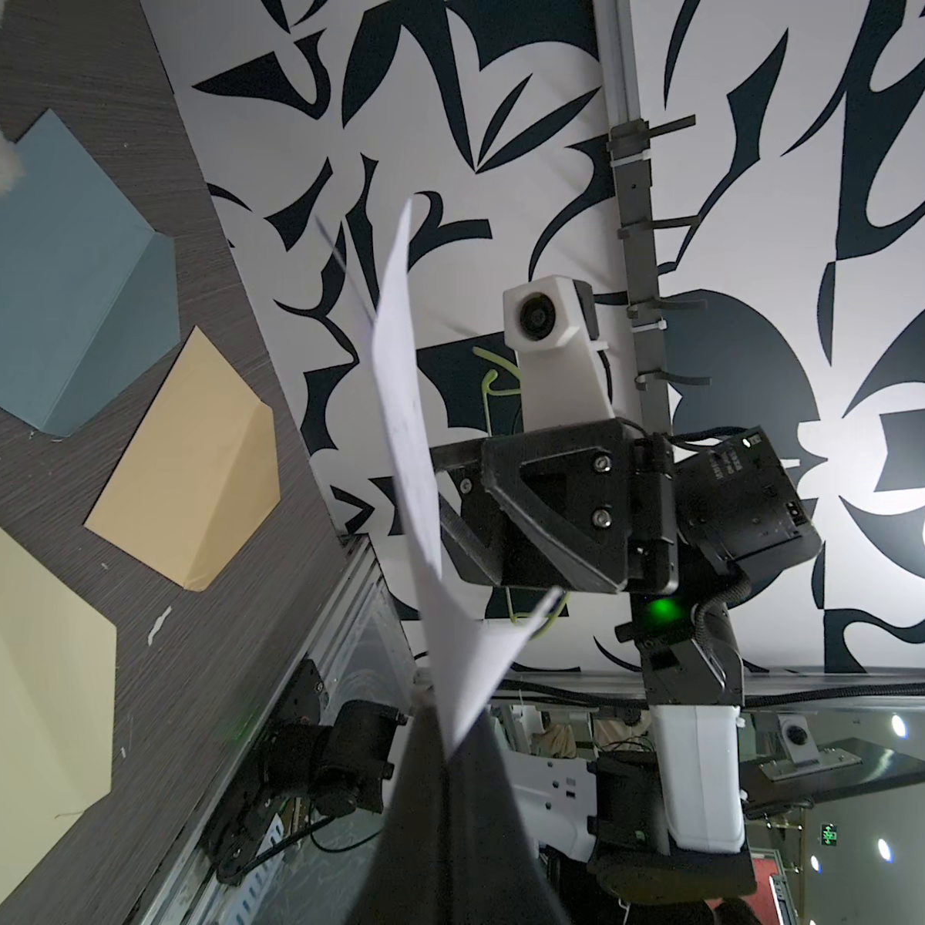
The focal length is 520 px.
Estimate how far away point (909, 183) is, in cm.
47.5
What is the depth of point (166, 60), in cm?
58.4
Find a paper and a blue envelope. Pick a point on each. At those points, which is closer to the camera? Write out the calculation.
Paper: pixel (190, 496), depth ≈ 49.9 cm
Blue envelope: pixel (40, 277), depth ≈ 38.6 cm
Compare the depths: 38.6 < 49.9
Answer: blue envelope
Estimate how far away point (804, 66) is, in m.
0.461
